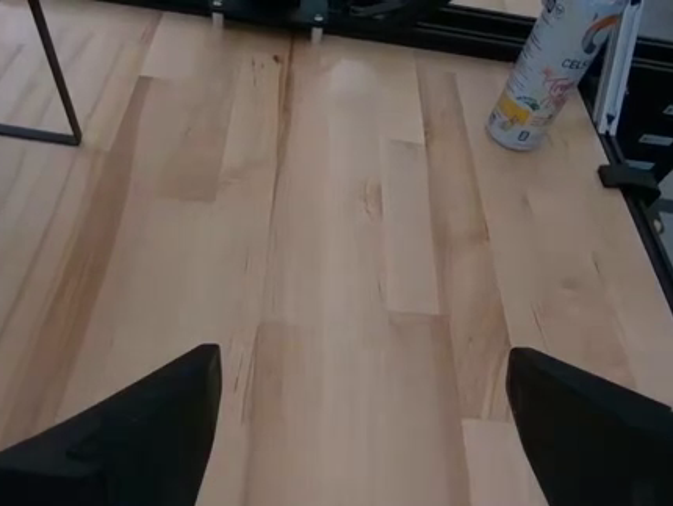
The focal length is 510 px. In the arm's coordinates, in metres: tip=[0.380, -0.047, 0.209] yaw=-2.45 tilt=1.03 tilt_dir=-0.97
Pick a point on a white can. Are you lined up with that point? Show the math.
White can: pixel (573, 25)
Going straight down, the gripper lands: below the image
Gap right in the image ≈ 0.190 m
Gap up in the image ≈ 0.353 m
Image right, in the arm's axes = (cos(yaw), sin(yaw)) = (cos(-2.45), sin(-2.45)) = (-0.770, -0.638)
Image up, in the arm's axes = (-sin(yaw), cos(yaw)) = (0.638, -0.770)
Move = gap right × image right + gap up × image up = 0.190 × (-0.770, -0.638) + 0.353 × (0.638, -0.770) = (0.079, -0.393) m
Goal = tip + move = (0.380, -0.047) + (0.079, -0.393) = (0.459, -0.440) m
Distance to move = √(0.079² + (-0.393)²) = 0.401 m
Lined up (within 0.02 m)? 0.401 ≥ 0.02, so no
